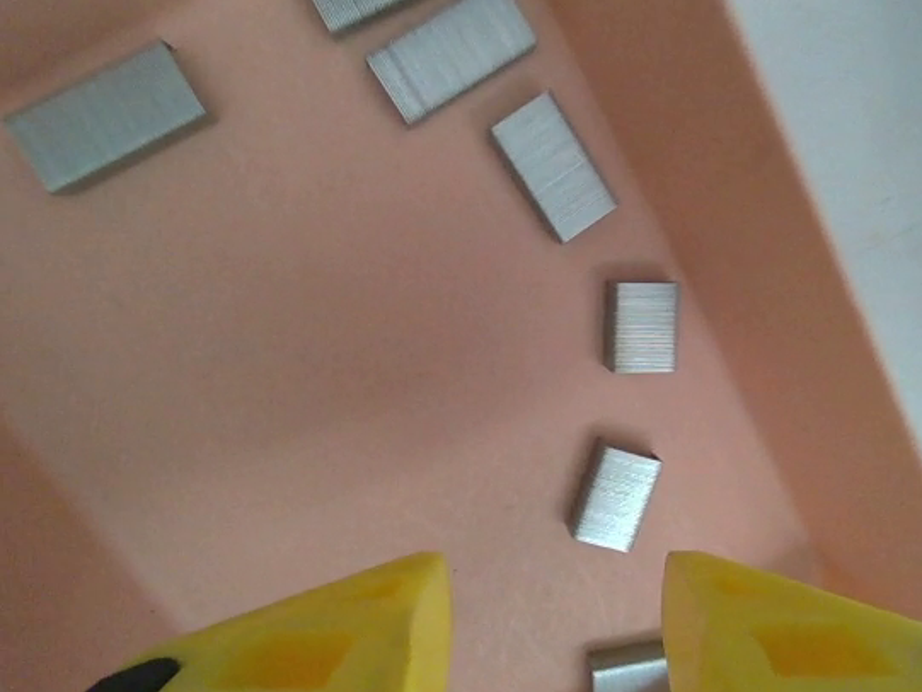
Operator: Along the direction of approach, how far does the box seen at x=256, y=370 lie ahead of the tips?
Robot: About 1.3 inches.
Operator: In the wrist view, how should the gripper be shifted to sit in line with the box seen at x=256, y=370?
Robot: 2.1 inches left and 0.6 inches up, roughly.
